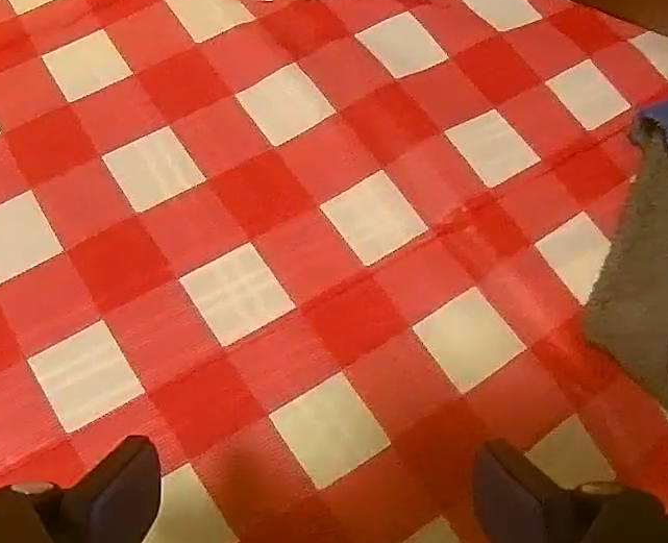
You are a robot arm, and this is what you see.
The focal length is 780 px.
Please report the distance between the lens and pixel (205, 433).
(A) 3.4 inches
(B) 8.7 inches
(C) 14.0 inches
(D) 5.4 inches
(B) 8.7 inches
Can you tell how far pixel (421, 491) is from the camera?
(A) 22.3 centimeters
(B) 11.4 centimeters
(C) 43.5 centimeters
(A) 22.3 centimeters
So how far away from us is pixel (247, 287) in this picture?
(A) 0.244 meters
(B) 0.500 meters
(A) 0.244 meters
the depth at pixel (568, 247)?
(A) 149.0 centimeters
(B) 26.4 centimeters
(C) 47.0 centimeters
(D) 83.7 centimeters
(B) 26.4 centimeters
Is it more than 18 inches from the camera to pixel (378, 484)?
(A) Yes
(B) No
(B) No
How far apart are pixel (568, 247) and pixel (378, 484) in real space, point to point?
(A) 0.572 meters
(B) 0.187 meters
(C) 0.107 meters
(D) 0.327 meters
(C) 0.107 meters
